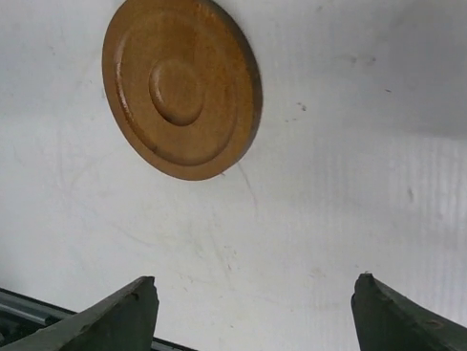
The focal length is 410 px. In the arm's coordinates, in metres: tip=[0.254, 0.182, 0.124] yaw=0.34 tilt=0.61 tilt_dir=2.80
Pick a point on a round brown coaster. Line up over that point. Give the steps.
Round brown coaster: pixel (180, 67)
Going straight down, the gripper lands at: (346, 183)
Offset right in the image ≈ -0.101 m
Offset up in the image ≈ 0.056 m
Image right, in the arm's axes = (cos(yaw), sin(yaw)) = (cos(0.34), sin(0.34)) = (0.943, 0.333)
Image up, in the arm's axes = (-sin(yaw), cos(yaw)) = (-0.333, 0.943)
Move = offset right × image right + offset up × image up = -0.101 × (0.943, 0.333) + 0.056 × (-0.333, 0.943) = (-0.114, 0.019) m
Goal = tip + move = (0.254, 0.182) + (-0.114, 0.019) = (0.140, 0.201) m
Distance to move = √((-0.114)² + 0.019²) = 0.116 m
Already lined up (within 0.02 m)? 0.116 ≥ 0.02, so no
